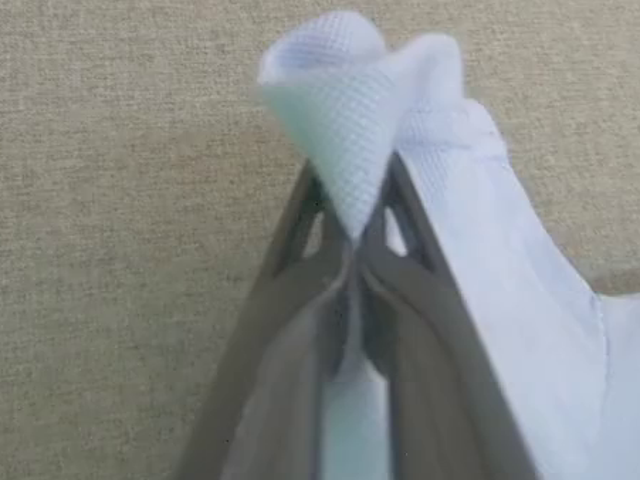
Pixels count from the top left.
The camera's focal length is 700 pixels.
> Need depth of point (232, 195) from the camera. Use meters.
It's roughly 0.203 m from the lens.
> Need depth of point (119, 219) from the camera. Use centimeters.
Roughly 19.4 cm from the viewpoint.
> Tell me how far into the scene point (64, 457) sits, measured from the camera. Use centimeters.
Estimated at 18.4 cm.
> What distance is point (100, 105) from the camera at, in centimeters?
Depth: 19.9 cm.
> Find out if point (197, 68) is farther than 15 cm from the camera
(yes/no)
Yes
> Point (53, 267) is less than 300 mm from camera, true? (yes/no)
Yes
